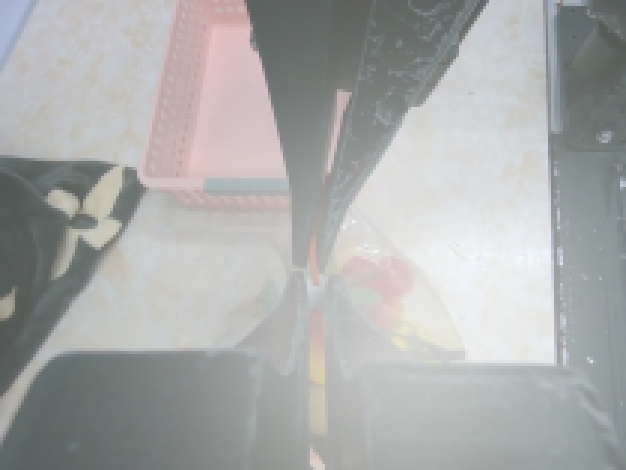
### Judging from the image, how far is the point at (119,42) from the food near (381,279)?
52.8 centimetres

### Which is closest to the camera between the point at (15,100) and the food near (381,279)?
the food near (381,279)

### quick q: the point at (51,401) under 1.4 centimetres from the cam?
no

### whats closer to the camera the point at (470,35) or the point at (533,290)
the point at (533,290)

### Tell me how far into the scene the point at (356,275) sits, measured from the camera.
18.4 centimetres

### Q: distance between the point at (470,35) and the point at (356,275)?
42.9 centimetres

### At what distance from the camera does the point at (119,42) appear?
51.4 centimetres

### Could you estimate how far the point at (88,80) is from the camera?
49.7 centimetres

